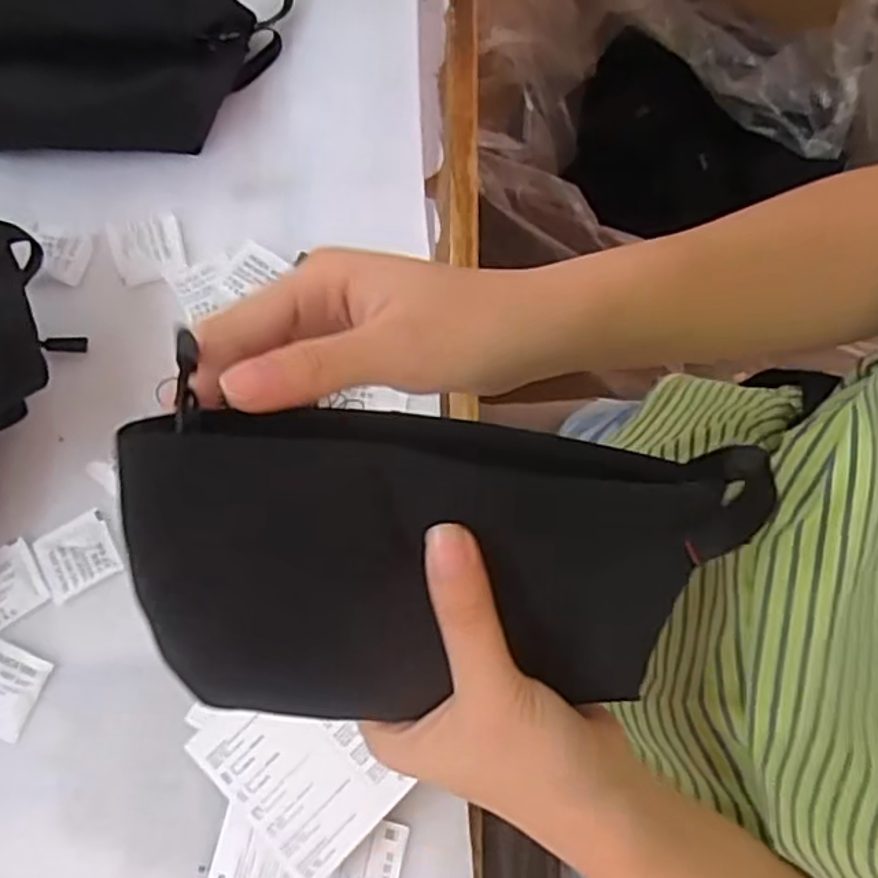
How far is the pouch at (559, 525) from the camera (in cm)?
25.5
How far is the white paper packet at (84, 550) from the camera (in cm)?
42.3
